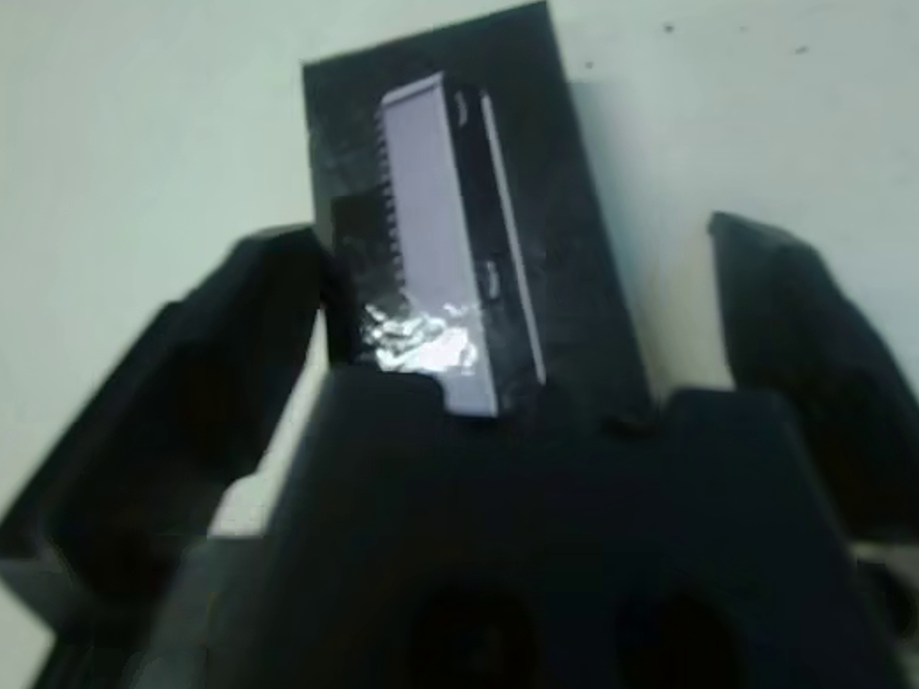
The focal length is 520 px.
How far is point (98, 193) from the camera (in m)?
0.14
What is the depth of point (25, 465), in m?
0.12
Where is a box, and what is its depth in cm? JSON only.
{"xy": [458, 211], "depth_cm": 9.8}
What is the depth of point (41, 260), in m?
0.13
